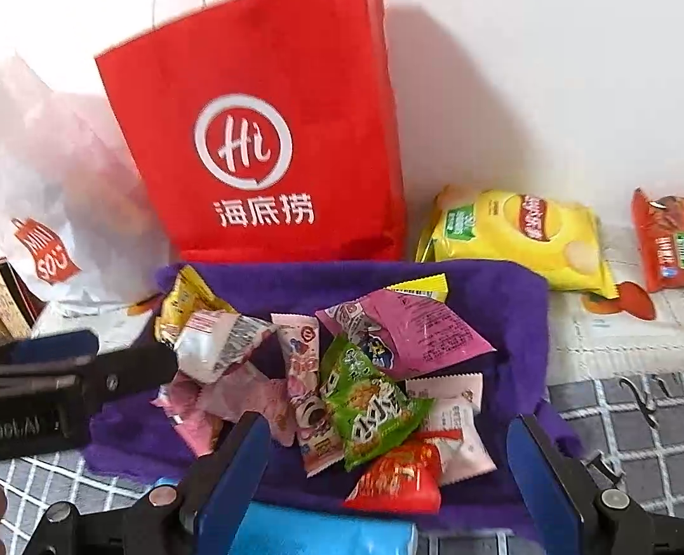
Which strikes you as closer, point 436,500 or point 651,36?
point 436,500

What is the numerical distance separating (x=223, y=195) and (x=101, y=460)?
0.797 ft

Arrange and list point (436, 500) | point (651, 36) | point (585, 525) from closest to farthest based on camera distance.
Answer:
point (585, 525) → point (436, 500) → point (651, 36)

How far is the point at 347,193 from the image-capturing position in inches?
12.03

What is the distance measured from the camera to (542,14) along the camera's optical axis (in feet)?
0.885

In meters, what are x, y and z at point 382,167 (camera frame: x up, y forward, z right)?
(0.082, 0.284, 0.029)

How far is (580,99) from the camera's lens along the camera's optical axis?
1.033ft

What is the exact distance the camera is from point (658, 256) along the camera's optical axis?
302 millimetres

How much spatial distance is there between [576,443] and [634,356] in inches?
5.08

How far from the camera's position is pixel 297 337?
295 mm

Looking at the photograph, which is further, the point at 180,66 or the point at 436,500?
the point at 180,66

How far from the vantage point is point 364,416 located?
0.727ft

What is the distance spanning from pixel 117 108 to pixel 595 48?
44.0cm

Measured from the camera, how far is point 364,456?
214 mm

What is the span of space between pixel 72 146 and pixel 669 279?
61.4 centimetres

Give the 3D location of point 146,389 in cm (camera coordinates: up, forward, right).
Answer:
(-4.2, 13.8, -8.0)

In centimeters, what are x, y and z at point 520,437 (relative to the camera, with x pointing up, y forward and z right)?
(-4.3, 9.3, 4.8)

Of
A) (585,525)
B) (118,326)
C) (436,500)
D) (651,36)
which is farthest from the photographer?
(118,326)

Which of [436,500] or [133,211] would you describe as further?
[133,211]

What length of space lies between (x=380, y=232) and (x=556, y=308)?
0.171 metres

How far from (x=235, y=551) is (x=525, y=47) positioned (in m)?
0.448

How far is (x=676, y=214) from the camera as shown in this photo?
1.010ft

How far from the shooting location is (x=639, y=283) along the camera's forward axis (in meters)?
0.317
